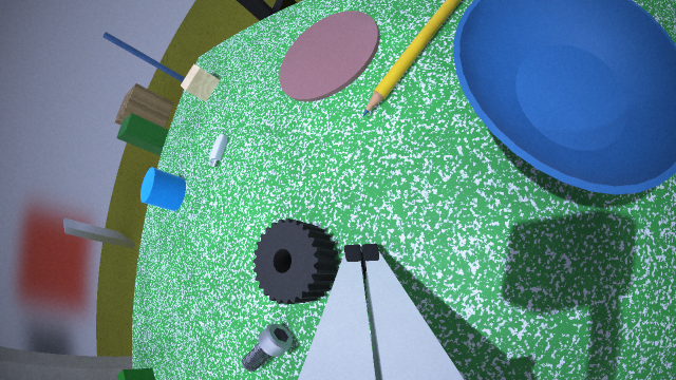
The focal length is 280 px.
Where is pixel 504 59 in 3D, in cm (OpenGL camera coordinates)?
(8.9, 6.9, -11.9)

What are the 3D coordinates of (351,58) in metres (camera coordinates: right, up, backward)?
(0.009, 0.094, -0.183)

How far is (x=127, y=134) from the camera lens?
3.273ft

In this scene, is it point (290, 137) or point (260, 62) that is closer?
point (290, 137)

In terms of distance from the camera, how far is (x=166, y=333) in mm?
227

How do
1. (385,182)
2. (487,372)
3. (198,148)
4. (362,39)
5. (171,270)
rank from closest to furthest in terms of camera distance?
(487,372), (385,182), (362,39), (171,270), (198,148)

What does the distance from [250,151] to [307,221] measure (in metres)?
0.088

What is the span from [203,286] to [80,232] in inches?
105.35

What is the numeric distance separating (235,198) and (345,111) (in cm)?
11.1

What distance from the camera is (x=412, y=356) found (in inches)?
2.98

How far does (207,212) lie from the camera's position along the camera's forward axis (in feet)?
0.753

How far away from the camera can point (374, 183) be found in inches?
5.99

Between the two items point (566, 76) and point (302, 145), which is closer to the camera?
point (566, 76)

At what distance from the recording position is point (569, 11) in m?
0.093

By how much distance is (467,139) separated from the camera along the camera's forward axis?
0.428ft

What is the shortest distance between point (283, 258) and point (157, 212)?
23.5cm

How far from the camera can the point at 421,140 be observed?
5.66 inches
